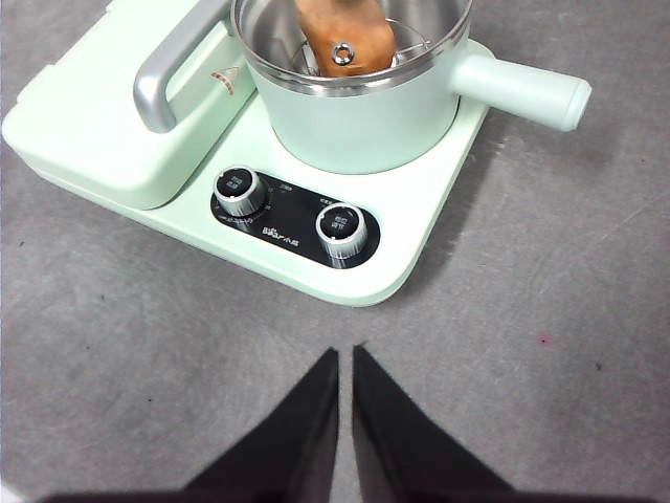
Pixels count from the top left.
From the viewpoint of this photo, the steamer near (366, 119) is 30.2 cm away.
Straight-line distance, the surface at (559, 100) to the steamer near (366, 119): 11.5 cm.
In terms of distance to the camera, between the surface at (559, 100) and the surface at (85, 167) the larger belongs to the surface at (85, 167).
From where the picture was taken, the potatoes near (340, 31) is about 30.9 cm away.
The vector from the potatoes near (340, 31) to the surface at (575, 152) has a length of 22.7 cm.
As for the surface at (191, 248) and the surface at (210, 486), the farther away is the surface at (191, 248).
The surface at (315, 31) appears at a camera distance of 31.9 cm.
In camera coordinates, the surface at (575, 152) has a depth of 40.2 cm.
